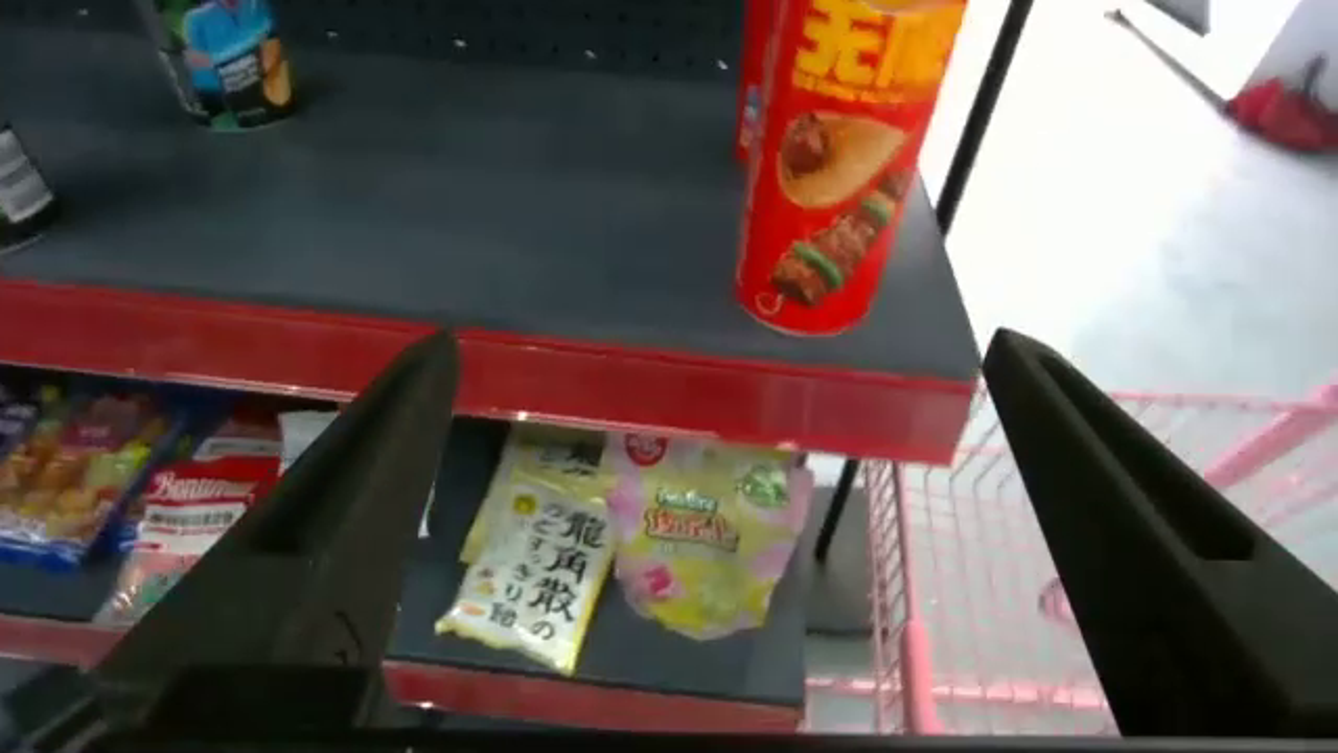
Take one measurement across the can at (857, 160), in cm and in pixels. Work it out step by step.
True size ≈ 6.1 cm
Edge pixels: (762, 132), (912, 177)
Size in the image = √((912 - 762)² + (177 - 132)²) = 157 px
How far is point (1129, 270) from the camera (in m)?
2.009
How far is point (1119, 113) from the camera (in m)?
2.572
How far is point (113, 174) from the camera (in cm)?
36.6
